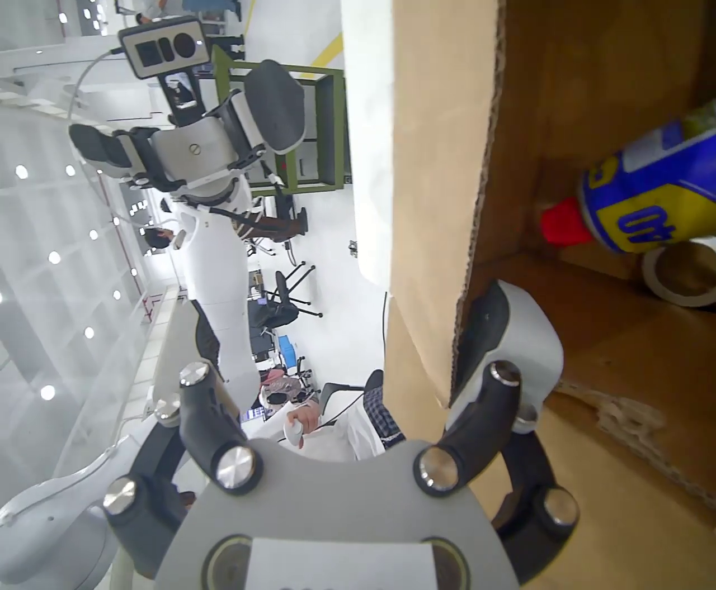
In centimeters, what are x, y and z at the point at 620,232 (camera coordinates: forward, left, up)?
(13.8, -15.7, 3.0)

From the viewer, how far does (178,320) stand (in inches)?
3.98

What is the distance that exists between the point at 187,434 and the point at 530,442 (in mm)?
94

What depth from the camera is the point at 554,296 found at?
0.177 metres

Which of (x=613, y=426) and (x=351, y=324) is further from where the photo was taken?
(x=351, y=324)

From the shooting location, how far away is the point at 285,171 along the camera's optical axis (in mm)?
1652

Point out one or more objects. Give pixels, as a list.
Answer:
- white roll (678, 272)
- glossy blue-and-yellow spray can (649, 196)

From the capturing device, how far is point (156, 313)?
5.958 meters

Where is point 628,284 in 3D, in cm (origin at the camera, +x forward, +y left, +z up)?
(18.2, -21.4, 0.1)

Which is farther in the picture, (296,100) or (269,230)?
(269,230)

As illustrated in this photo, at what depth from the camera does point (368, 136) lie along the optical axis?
45.4 centimetres

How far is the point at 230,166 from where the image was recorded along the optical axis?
0.707ft

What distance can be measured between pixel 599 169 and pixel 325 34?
2293 mm

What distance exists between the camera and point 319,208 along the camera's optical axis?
2.611 m

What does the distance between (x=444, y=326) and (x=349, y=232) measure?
210.1cm

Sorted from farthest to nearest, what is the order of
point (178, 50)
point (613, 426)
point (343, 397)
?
point (343, 397) → point (178, 50) → point (613, 426)

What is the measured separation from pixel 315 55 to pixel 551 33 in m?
2.346

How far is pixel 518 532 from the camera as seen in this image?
2.22 inches
